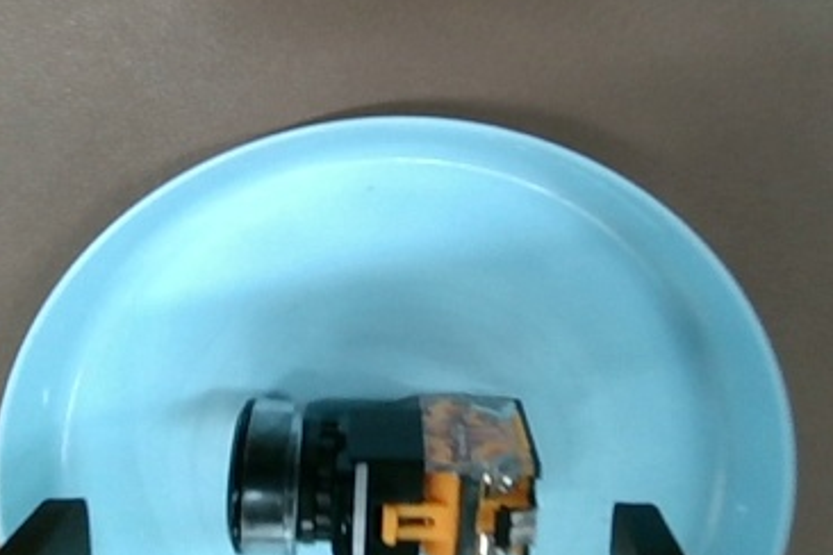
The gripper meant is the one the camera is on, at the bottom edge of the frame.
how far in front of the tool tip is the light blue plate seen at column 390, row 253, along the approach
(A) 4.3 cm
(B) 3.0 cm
(A) 4.3 cm
